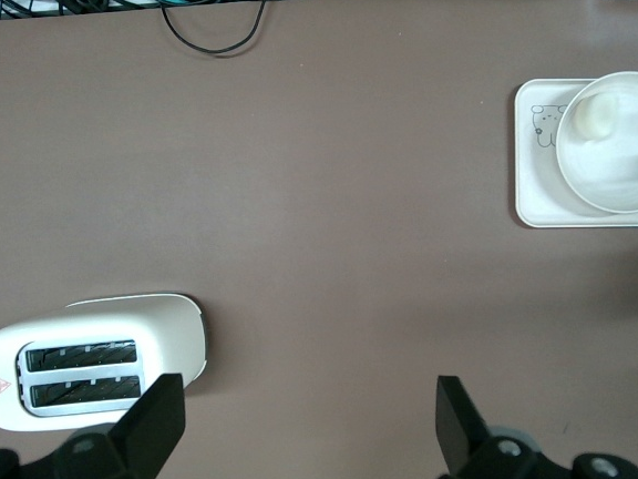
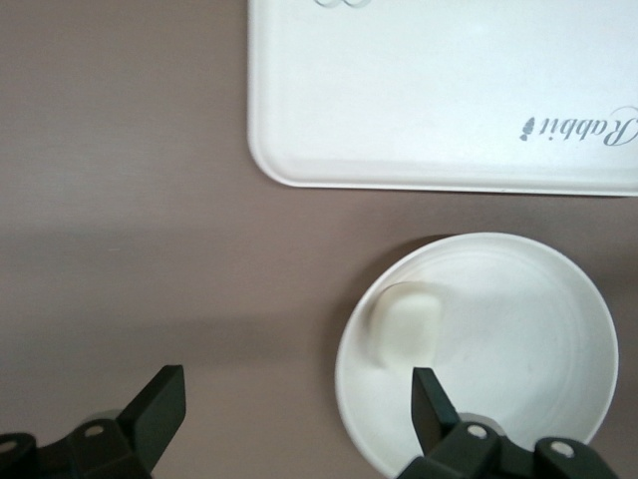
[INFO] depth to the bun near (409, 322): 11 in
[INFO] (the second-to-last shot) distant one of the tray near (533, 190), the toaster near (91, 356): the tray
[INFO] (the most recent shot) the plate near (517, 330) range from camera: 11 in
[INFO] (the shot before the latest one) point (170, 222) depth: 26 in
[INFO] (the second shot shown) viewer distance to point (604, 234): 11 in
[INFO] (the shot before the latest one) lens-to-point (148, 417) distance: 5 in
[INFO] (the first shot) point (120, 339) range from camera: 20 in
